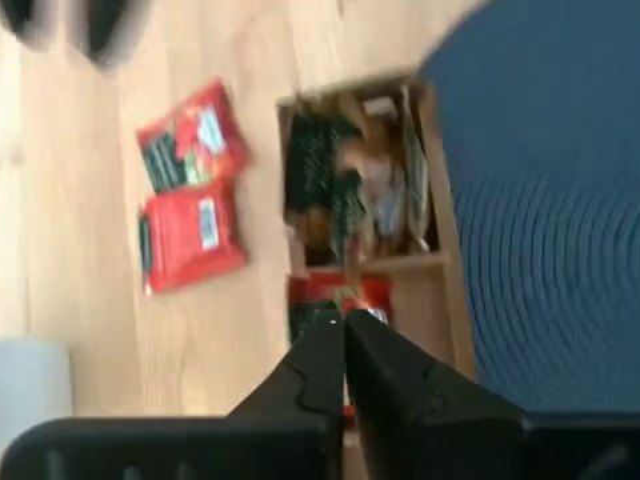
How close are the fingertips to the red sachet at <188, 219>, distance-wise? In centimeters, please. 18.8 cm
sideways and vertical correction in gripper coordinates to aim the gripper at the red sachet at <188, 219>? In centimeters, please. left by 8.0 cm / down by 2.4 cm
